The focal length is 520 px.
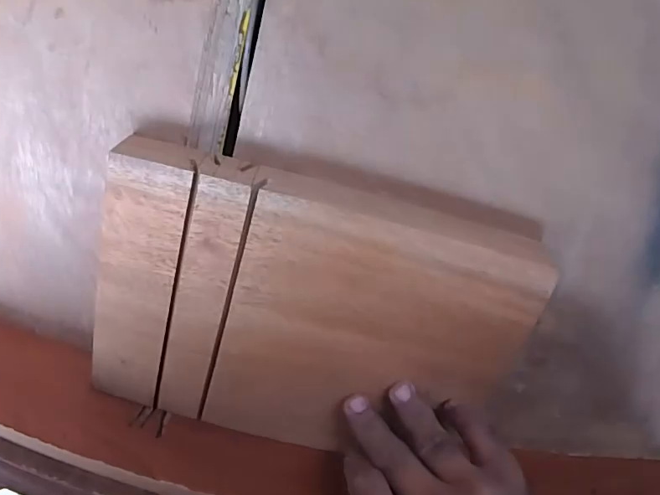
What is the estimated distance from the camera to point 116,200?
0.250 metres

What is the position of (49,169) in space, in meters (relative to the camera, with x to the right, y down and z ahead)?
(-0.170, -0.047, 0.279)

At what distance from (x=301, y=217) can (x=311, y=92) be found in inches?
2.61

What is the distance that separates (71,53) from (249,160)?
0.391ft

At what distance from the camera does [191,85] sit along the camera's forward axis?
0.260m

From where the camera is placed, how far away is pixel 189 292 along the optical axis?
0.278m

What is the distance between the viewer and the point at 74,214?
0.962 feet

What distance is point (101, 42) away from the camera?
0.246 metres

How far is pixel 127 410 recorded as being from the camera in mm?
310

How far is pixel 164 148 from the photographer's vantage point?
0.257 m

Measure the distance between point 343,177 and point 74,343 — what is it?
0.230m

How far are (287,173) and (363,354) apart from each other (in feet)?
0.370

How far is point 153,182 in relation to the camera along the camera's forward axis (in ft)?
0.808

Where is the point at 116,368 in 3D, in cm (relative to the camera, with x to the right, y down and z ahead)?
(-13.3, 7.9, 30.2)

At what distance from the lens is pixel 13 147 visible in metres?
0.272

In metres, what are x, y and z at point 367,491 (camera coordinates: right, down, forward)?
(0.025, 0.130, 0.256)
